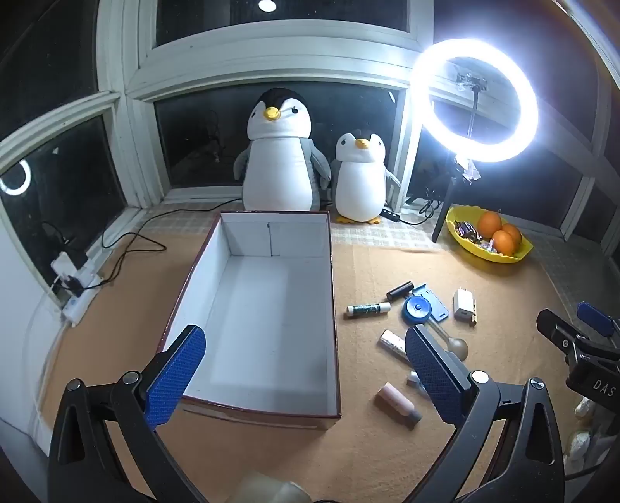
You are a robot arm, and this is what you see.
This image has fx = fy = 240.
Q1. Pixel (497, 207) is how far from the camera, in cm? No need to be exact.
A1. About 59 centimeters.

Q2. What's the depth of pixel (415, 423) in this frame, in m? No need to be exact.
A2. About 0.23 meters.

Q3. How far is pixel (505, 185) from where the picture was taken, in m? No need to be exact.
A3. About 0.53 meters.

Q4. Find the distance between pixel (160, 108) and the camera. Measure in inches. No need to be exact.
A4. About 18 inches.

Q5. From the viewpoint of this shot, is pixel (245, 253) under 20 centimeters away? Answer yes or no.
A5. No.

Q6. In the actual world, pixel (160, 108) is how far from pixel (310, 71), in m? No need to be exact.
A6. About 0.42 meters.

